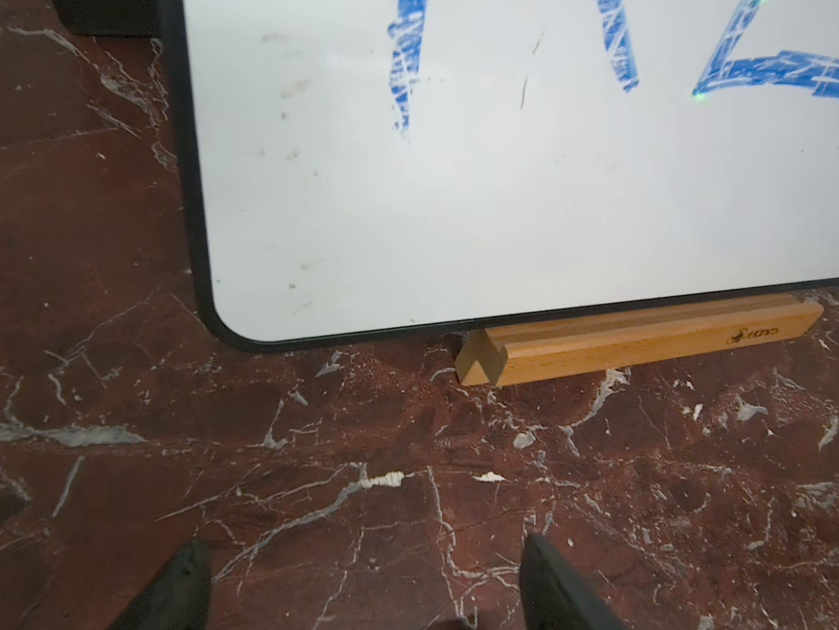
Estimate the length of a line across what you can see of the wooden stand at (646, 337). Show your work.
Actual span ≈ 19.0 cm
Edges: (455, 361), (818, 317)
Span in pixels = √((818 - 455)² + (361 - 317)²) = 366 px
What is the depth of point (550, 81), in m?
0.136
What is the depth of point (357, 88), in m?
0.121
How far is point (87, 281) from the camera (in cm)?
21.4
